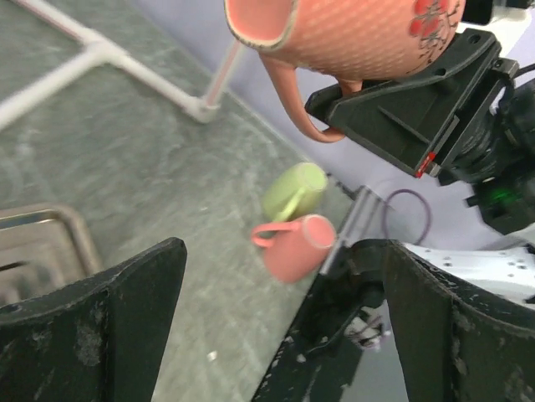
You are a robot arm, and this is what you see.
The silver metal tray at 28,253 lies to the gripper's left.
Straight-line range from the fingertips to the yellow-handled mug at 293,194: 0.42 meters.
Measured along the approach axis, the fingertips are short of the silver metal tray at 28,253 by 0.13 meters.
